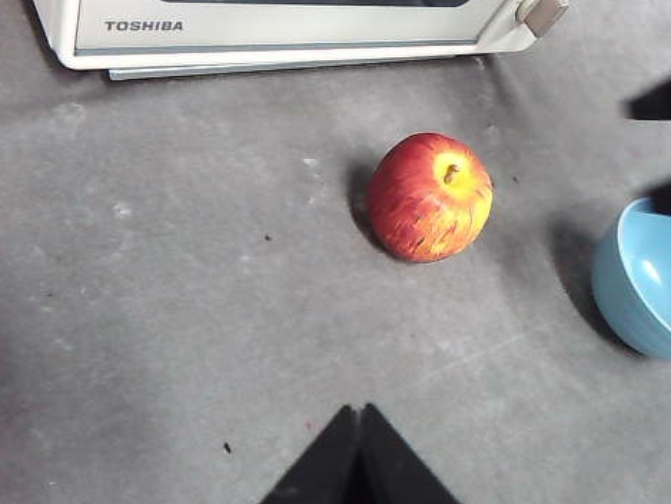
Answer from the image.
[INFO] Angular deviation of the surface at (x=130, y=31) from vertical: 1 deg
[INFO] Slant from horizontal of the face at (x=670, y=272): 60 deg
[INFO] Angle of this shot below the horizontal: 52 deg
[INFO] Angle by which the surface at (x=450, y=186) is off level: 10 deg
